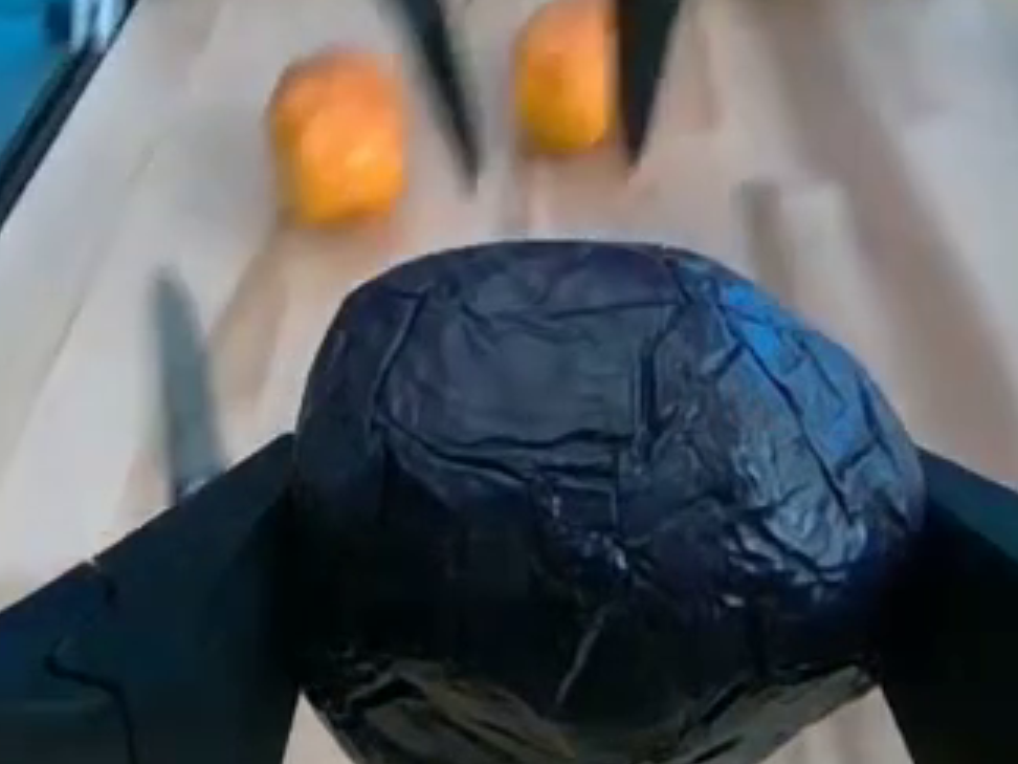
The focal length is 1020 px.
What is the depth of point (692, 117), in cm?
48.4
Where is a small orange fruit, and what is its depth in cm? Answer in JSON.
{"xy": [334, 108], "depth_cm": 40.7}
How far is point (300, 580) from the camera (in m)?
0.09
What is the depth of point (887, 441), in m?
0.09
